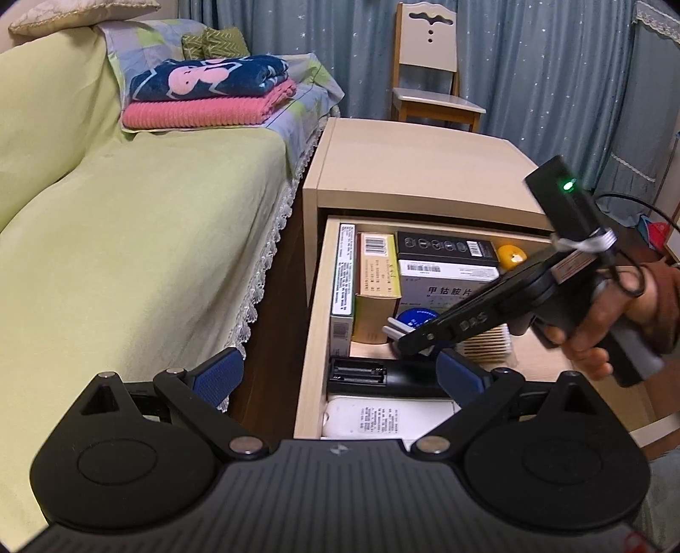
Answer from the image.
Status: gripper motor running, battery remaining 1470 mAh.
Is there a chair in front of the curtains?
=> Yes, there is.
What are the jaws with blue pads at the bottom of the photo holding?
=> They are open and don't appear to be holding anything.
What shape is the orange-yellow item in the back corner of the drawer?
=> It looks round.
how far behind the drawer at column 317, row 323, depth-wise, is the surface at column 425, row 252? Tell me briefly.
=> by 0.091m
Along the viewing direction, how far away is the boxes at column 374, row 277? Tell me briefly.
=> Maybe 0.322m.
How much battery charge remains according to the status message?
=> 1470 mAh
